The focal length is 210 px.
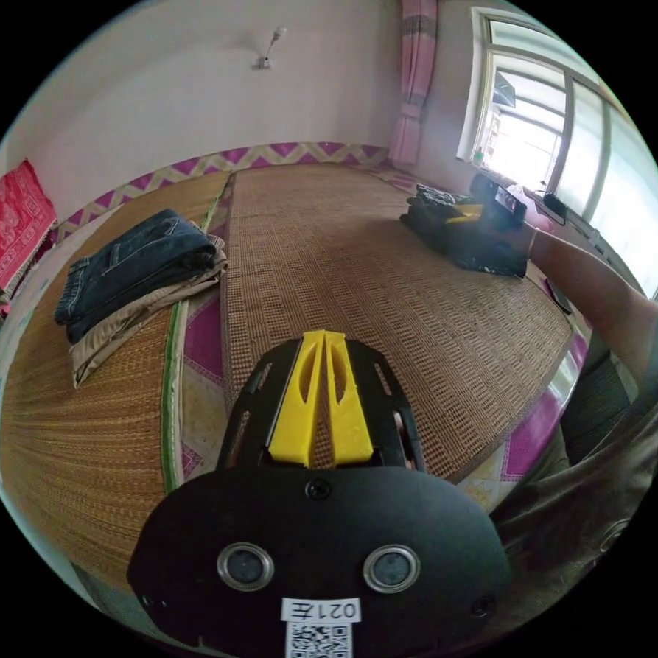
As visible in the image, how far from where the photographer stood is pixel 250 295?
409mm

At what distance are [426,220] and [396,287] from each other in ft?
1.08

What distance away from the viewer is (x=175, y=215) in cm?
43.2

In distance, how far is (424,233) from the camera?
619mm

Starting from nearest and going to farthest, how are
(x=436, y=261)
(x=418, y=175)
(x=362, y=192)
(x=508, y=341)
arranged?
(x=508, y=341)
(x=436, y=261)
(x=362, y=192)
(x=418, y=175)

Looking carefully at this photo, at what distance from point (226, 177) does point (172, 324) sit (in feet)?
4.77

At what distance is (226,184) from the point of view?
1079 millimetres

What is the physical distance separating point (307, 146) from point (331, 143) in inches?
9.38

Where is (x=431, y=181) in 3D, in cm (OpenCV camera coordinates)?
(94.2, -134.9, 149.7)

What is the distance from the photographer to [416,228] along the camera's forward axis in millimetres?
646

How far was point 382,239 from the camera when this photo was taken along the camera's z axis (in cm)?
61.6

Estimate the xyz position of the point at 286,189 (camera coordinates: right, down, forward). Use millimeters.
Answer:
(-224, -738, 949)

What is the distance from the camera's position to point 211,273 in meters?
0.41

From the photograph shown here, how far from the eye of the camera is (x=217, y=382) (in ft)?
1.00

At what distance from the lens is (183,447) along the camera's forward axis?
0.23 meters

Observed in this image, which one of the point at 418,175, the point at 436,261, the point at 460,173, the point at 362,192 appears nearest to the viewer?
the point at 436,261

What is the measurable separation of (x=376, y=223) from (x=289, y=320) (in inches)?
21.53

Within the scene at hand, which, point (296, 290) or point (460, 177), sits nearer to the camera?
point (296, 290)

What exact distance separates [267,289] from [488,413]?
1.606ft

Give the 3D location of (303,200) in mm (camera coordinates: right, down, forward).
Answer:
(-113, -571, 825)

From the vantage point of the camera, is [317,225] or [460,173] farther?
[460,173]

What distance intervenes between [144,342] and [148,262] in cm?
16.2
